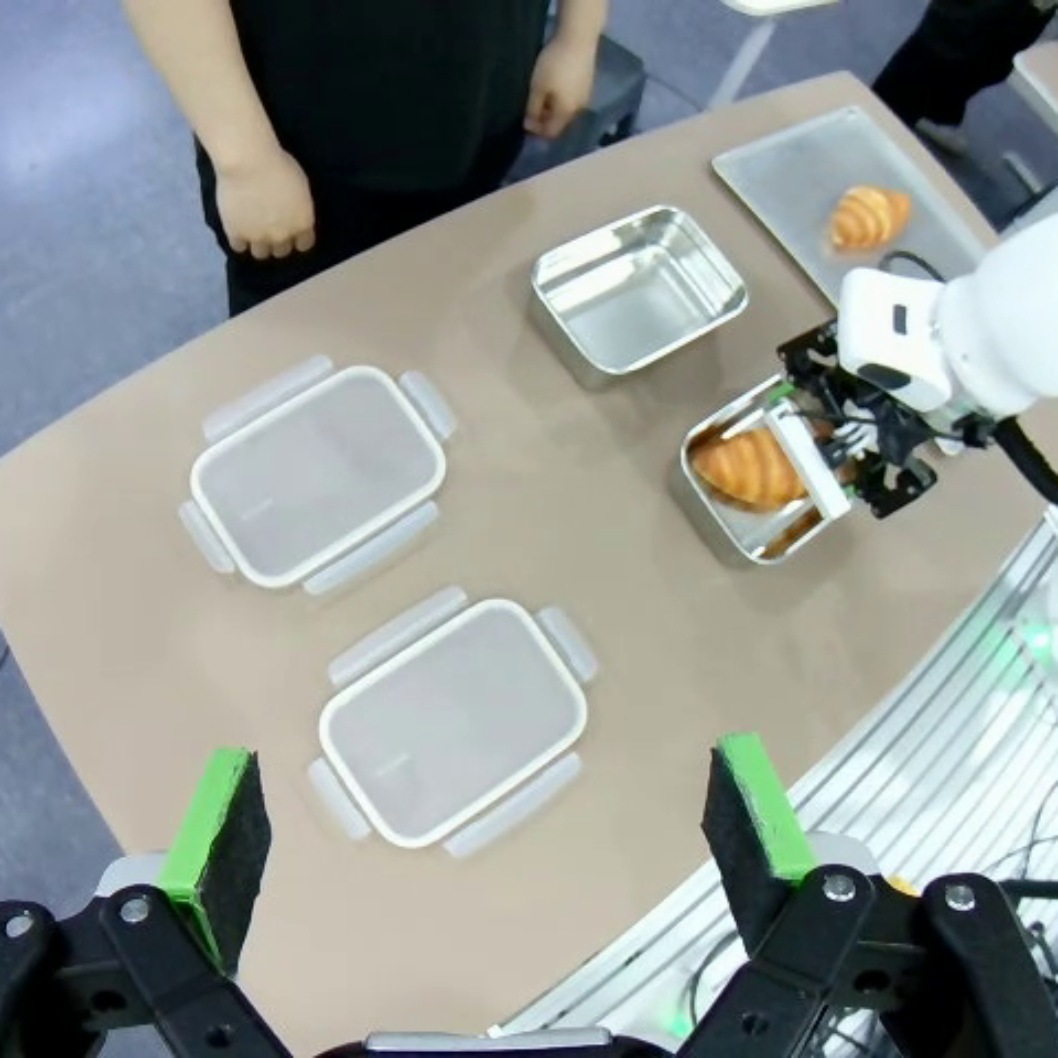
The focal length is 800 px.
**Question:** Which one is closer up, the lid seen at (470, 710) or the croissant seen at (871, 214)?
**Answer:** The lid is closer.

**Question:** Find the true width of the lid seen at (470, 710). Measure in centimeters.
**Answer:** Around 13.2cm, I'd say.

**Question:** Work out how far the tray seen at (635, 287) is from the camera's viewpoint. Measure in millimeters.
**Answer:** Close to 724mm.

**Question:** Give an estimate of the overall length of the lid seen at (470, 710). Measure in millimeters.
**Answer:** It comes to about 189mm.

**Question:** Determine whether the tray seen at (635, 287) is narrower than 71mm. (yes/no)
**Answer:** no

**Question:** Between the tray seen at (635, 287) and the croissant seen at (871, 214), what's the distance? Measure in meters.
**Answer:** Estimated: 0.312m.

